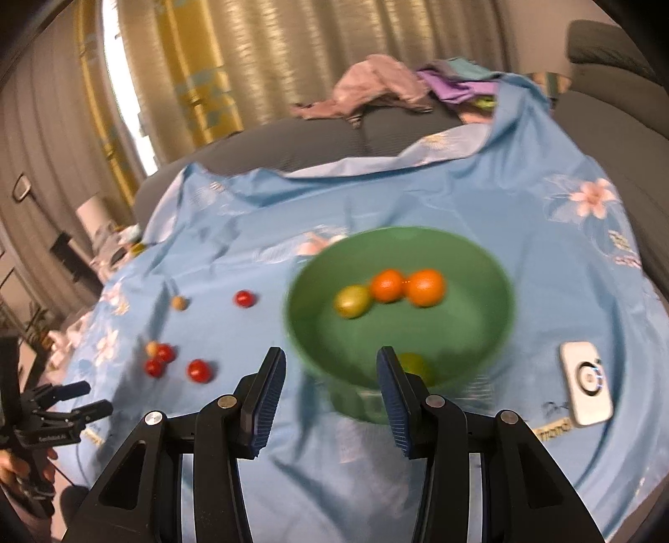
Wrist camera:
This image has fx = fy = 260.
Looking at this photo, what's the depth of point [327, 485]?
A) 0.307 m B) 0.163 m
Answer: B
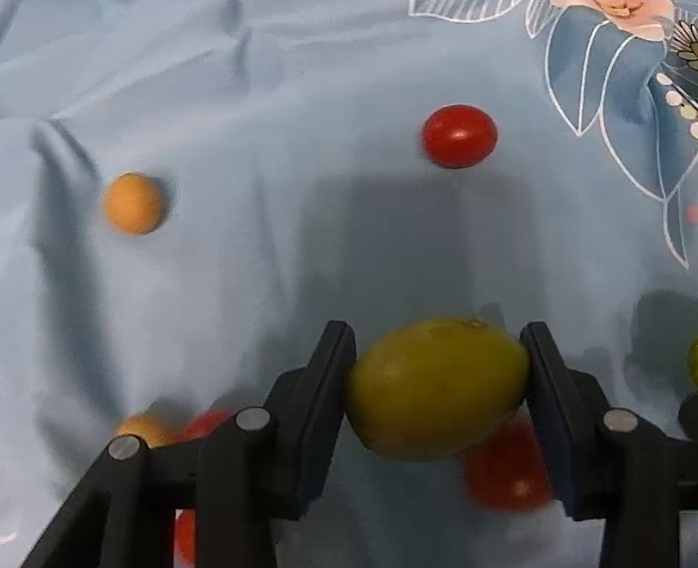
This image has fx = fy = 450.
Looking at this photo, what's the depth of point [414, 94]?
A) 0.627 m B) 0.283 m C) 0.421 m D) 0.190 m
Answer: D
